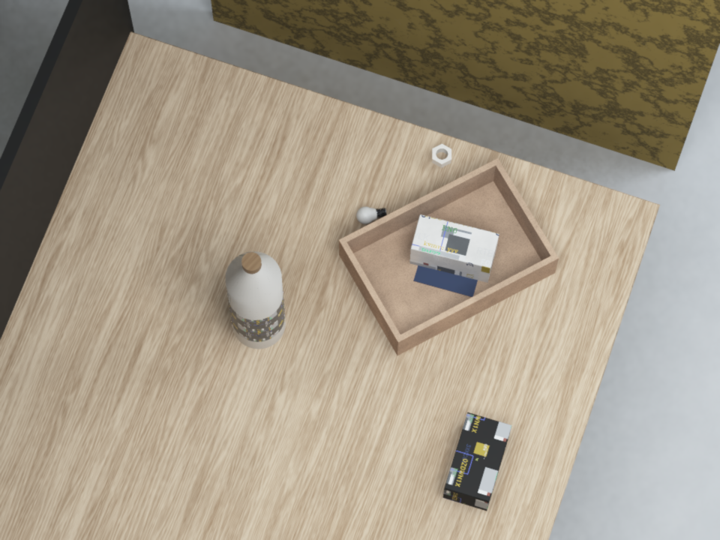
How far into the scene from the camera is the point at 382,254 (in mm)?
3939

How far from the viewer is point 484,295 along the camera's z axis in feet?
12.599

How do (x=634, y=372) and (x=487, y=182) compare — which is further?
(x=634, y=372)

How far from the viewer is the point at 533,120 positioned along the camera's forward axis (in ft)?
15.525

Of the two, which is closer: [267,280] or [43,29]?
[267,280]

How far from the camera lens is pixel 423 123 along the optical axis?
475.3 centimetres

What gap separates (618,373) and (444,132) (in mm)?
604

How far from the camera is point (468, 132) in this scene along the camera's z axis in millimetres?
4747

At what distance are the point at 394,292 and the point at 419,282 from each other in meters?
0.044

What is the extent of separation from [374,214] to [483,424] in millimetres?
414

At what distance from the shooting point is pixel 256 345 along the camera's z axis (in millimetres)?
3869

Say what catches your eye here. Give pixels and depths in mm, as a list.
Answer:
- bottle (256,299): 3660 mm
- box (454,248): 3863 mm

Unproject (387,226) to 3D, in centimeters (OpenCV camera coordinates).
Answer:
(4.5, -7.1, 390.8)

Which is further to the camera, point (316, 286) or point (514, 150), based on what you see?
point (514, 150)

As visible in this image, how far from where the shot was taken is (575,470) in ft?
14.830

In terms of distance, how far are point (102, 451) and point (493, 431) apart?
0.633 m

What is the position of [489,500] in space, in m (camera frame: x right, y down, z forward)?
(0.204, 0.365, 3.738)

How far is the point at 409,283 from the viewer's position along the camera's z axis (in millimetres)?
3922
